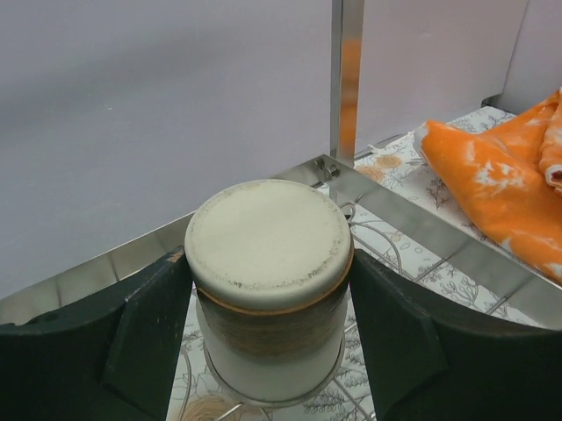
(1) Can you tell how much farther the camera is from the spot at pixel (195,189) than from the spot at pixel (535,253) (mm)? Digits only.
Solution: 99
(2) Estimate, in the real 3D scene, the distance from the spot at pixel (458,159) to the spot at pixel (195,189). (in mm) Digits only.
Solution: 257
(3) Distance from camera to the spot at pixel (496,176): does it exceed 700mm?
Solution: No
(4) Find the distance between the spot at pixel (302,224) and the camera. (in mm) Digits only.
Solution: 134
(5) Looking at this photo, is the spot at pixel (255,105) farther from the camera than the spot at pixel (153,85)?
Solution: Yes
